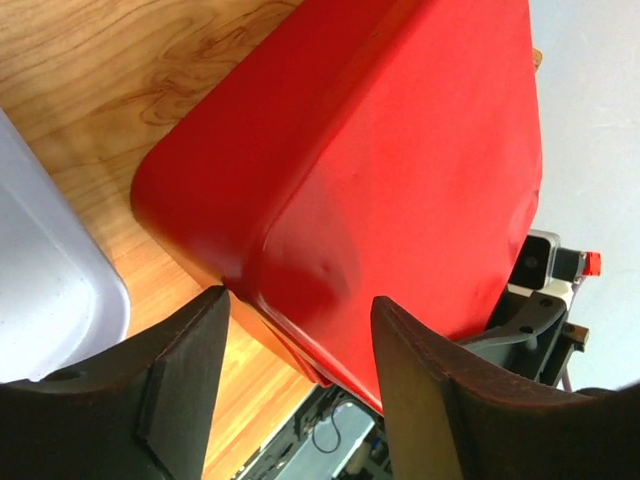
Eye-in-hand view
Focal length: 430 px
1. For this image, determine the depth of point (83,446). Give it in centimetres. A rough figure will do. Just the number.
5
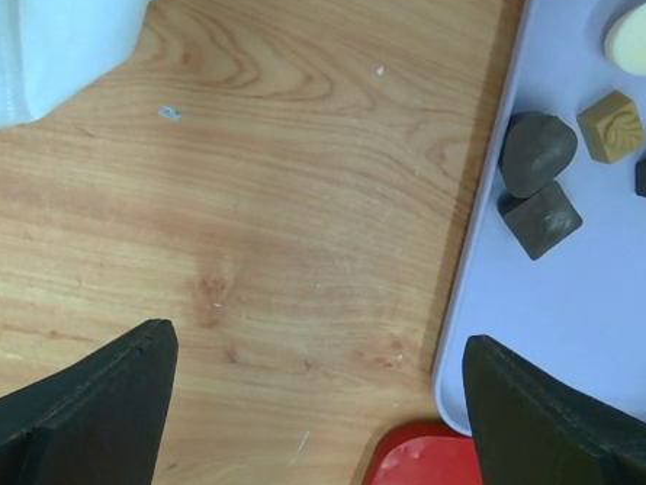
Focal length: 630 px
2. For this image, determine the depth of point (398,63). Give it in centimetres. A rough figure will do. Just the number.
25
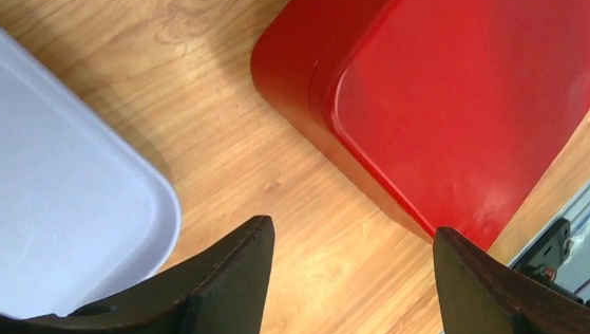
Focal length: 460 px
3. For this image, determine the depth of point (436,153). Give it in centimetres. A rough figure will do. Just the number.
22
